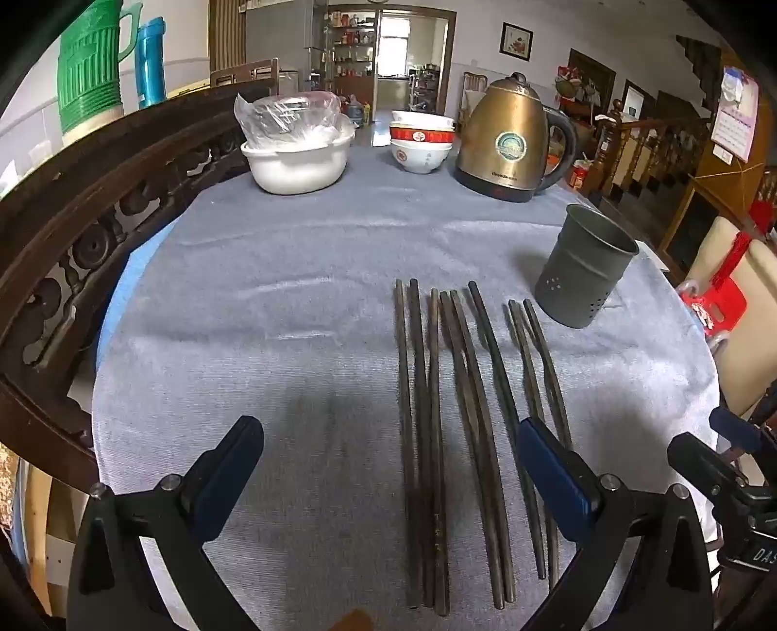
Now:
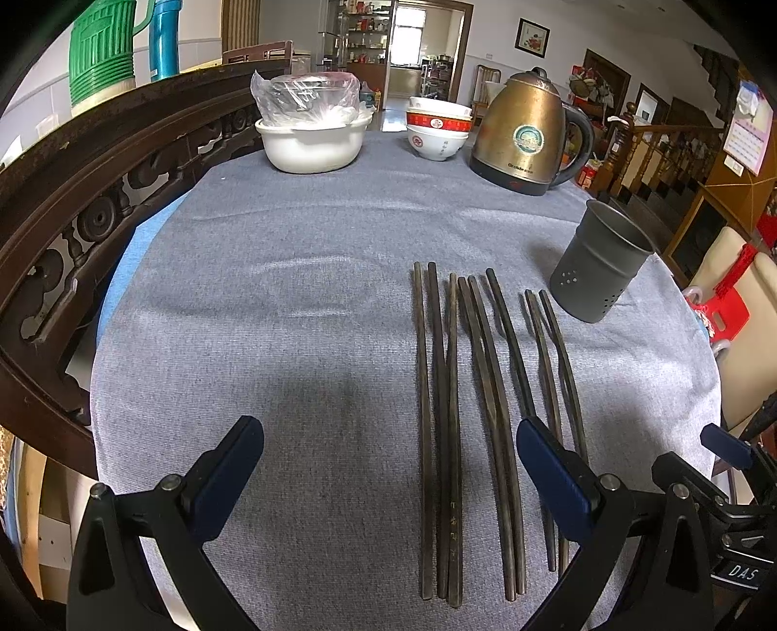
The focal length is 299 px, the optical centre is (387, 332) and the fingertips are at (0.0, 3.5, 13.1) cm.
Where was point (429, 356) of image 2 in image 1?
[411, 372]
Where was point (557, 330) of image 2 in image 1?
[541, 339]
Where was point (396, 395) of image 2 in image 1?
[378, 412]
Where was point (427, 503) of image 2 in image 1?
[411, 516]
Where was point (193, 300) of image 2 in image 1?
[184, 325]
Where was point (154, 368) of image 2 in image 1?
[150, 392]
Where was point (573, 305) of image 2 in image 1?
[558, 311]
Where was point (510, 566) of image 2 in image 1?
[497, 575]
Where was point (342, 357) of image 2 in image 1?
[327, 377]
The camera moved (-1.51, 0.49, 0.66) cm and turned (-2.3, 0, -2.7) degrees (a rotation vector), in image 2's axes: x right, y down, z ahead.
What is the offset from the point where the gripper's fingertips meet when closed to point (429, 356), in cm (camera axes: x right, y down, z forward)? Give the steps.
Match in image 1: (411, 372)
Lens distortion: small
Corrected for the turn = (411, 372) rotated by (2.3, 0, 2.7) degrees = (409, 361)
Parallax in x = 409 − 429 = -20 px
Pixels from centre = 409 − 387 = 22 px
Depth = (focal length × move right − pixels from centre × move ahead) ÷ parallax = (299 × (-1.51) − 22 × 0.66) ÷ (-20) = (-451.49 − 14.52) ÷ (-20) = -466.01 ÷ (-20) = 23.3 cm
Right of the camera = (x − centre x) × depth ÷ focal length = (429 − 387) × 23.3 ÷ 299 = 3.3 cm
Down from the camera = (y − centre y) × depth ÷ focal length = (356 − 332) × 23.3 ÷ 299 = 1.9 cm
From the fingertips = (right, down, depth) − fingertips = (3.3, 1.9, 23.3) − (0.0, 3.5, 13.1) = (3.3, -1.6, 10.2) cm
Is that point where the fingertips would close? no
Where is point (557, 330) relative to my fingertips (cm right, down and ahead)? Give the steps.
Match in image 1: (541, 339)
Lens distortion: too large to triangulate
Depth ≈ 25.6 cm
Right of the camera ≈ 16.5 cm
Down from the camera ≈ -0.2 cm
From the fingertips = (right, down, depth) − fingertips = (16.5, -0.2, 25.6) − (0.0, 3.5, 13.1) = (16.5, -3.7, 12.5) cm
Is that point where the fingertips would close? no
